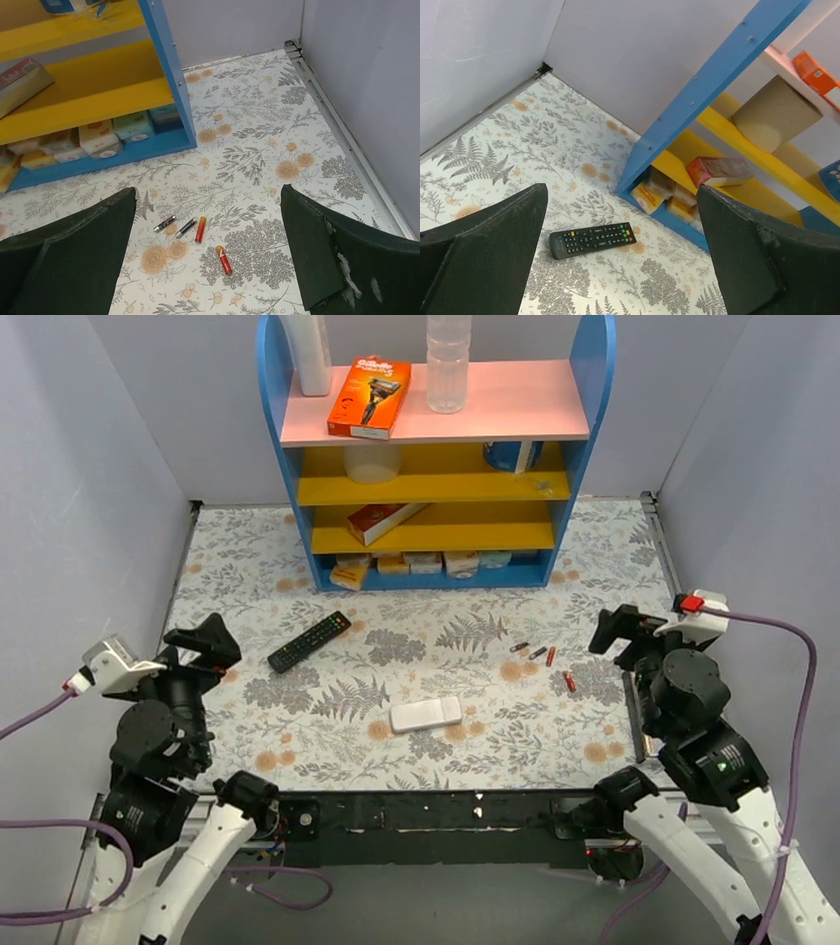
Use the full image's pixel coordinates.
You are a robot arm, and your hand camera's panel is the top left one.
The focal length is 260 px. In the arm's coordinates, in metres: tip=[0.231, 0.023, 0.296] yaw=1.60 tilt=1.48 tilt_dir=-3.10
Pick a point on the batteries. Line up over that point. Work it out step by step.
Batteries: pixel (201, 230)
Spot straight below the gripper: (241, 281)
Offset right in the image ≈ -0.061 m
Offset up in the image ≈ 0.080 m
Image right, in the arm's axes = (cos(yaw), sin(yaw)) = (cos(1.60), sin(1.60)) = (-0.029, 1.000)
Image up, in the arm's axes = (-sin(yaw), cos(yaw)) = (-1.000, -0.029)
Move = offset right · image right + offset up · image up = -0.061 · (-0.029, 1.000) + 0.080 · (-1.000, -0.029) = (-0.078, -0.063) m
Target = tip + move = (0.231, 0.023) + (-0.078, -0.063) = (0.153, -0.040) m
Distance to move = √((-0.078)² + (-0.063)²) = 0.100 m
Lined up to begin with (within 0.02 m)? 0.100 ≥ 0.02, so no
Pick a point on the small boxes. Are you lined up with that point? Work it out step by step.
Small boxes: pixel (98, 138)
Spot straight below the gripper: (241, 281)
Offset right in the image ≈ -0.259 m
Offset up in the image ≈ 0.253 m
Image right, in the arm's axes = (cos(yaw), sin(yaw)) = (cos(1.60), sin(1.60)) = (-0.029, 1.000)
Image up, in the arm's axes = (-sin(yaw), cos(yaw)) = (-1.000, -0.029)
Move = offset right · image right + offset up · image up = -0.259 · (-0.029, 1.000) + 0.253 · (-1.000, -0.029) = (-0.245, -0.266) m
Target = tip + move = (0.231, 0.023) + (-0.245, -0.266) = (-0.014, -0.243) m
Distance to move = √((-0.245)² + (-0.266)²) = 0.362 m
Lined up (within 0.02 m)? 0.362 ≥ 0.02, so no
